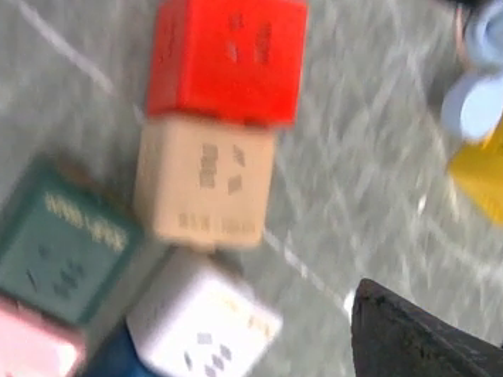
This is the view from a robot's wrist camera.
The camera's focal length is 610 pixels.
Query: depth of the white cube
Result: Depth: 29.9 cm.
Query: Would you say the white cube is wider than 4.3 cm? Answer yes or no.
Result: Yes
Query: Looking at this photo, what's the depth of the socket at pixel (206,159)?
Result: I'd estimate 28.4 cm.
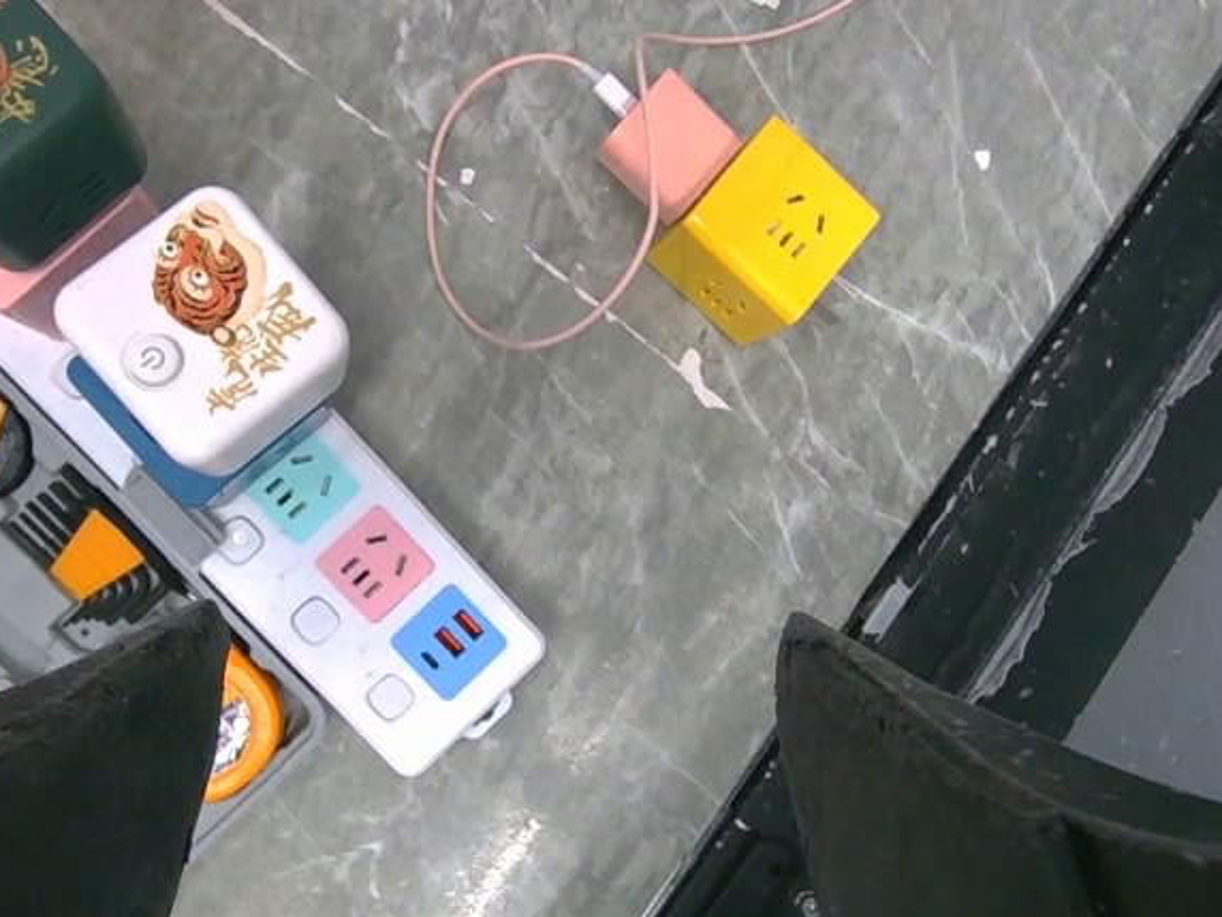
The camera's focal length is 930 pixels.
Query: depth of the yellow cube socket
Result: Depth: 35.2 cm.
Query: Would you say the yellow cube socket is wider than 14 cm? Answer yes or no.
Result: No
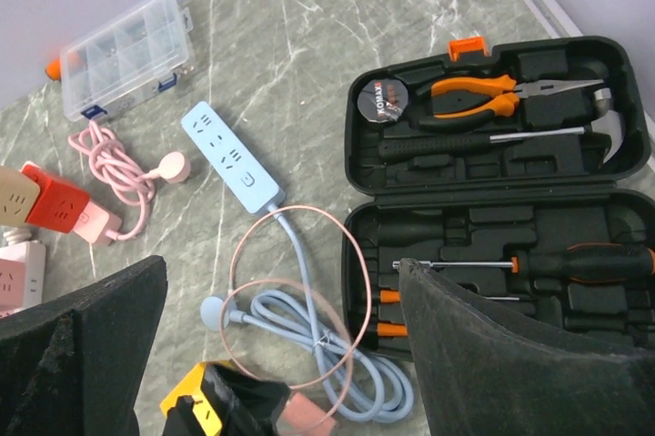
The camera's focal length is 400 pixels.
Query: depth of the red cube plug
Result: Depth: 48.2 cm.
